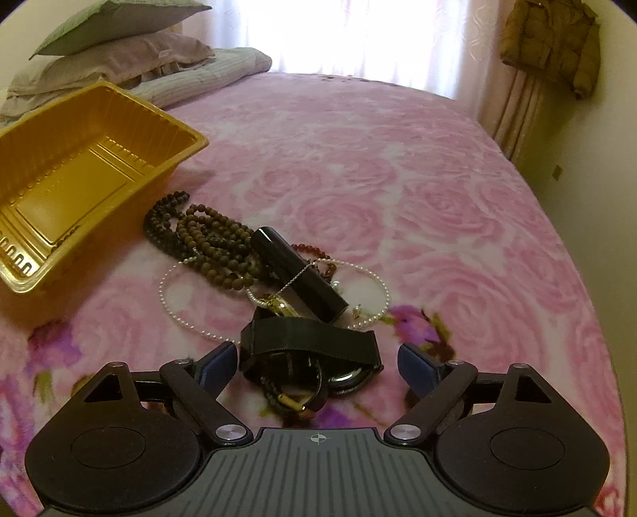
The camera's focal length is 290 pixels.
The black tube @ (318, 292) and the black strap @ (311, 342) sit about 1.7 inches from each other.
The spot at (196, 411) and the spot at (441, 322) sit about 6.5 inches from each other.
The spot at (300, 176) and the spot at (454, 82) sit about 64.7 inches from each other.
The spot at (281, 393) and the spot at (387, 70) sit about 72.6 inches from each other.
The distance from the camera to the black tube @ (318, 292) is 6.8 inches.
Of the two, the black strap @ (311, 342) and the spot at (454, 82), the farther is the spot at (454, 82).
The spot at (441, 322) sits 7.3 inches from the camera.
